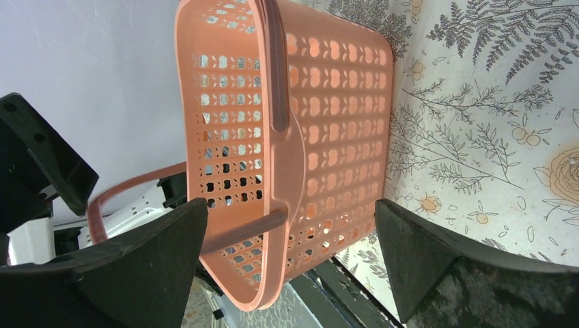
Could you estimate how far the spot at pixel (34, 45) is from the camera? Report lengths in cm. 58.0 cm
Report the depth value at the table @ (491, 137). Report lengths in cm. 24.0 cm
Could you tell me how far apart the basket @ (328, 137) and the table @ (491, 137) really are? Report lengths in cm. 13.4 cm
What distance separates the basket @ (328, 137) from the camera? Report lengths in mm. 243 mm
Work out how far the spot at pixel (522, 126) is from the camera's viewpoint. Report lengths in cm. 22.2 cm
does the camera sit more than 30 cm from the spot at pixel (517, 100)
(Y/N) N
